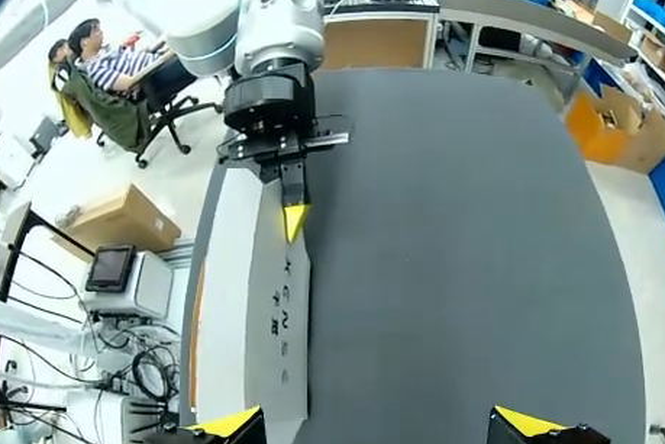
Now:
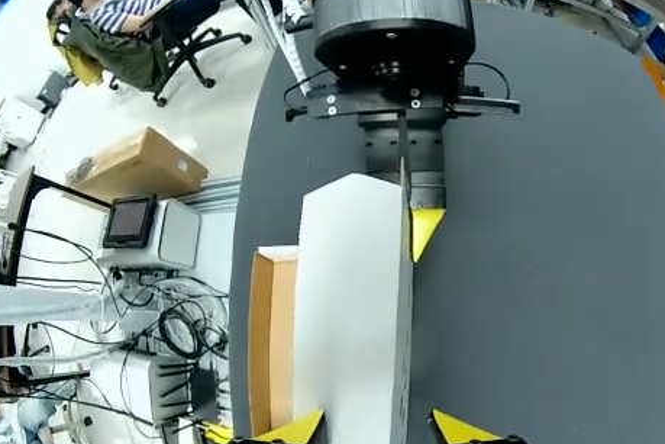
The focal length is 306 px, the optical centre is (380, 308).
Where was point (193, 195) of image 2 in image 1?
[168, 252]
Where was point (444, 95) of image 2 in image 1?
[298, 137]
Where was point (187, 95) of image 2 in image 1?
[166, 159]
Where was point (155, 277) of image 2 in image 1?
[131, 323]
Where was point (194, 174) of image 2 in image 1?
[169, 233]
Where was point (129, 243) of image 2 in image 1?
[109, 287]
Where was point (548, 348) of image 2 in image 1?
[431, 328]
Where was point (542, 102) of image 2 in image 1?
[429, 142]
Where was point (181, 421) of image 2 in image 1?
out of view
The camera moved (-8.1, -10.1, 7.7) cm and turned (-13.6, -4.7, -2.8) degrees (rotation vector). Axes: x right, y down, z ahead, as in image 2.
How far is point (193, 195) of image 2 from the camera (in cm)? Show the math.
Same point in image 1: (168, 252)
Lens distortion: too large to triangulate
Depth ≈ 107.8 cm
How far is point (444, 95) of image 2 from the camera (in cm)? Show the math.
Same point in image 1: (298, 137)
Lens distortion: too large to triangulate
Depth ≈ 13.4 cm
